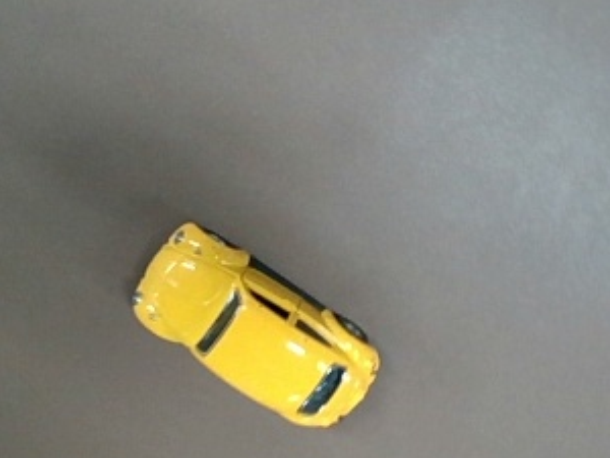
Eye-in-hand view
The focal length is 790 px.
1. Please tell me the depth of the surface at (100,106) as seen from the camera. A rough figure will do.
Somewhere near 337 millimetres.
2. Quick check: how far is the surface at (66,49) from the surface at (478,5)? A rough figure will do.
Around 170 millimetres.
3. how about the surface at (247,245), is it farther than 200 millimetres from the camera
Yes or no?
yes
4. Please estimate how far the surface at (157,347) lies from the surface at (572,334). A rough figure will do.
About 183 millimetres apart.
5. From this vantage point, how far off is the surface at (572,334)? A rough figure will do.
337 millimetres from the camera.
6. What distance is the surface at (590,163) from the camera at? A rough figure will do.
Depth: 326 millimetres.
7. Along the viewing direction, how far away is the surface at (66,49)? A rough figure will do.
335 millimetres or so.
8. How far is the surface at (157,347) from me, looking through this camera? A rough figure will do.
Looks like 351 millimetres.
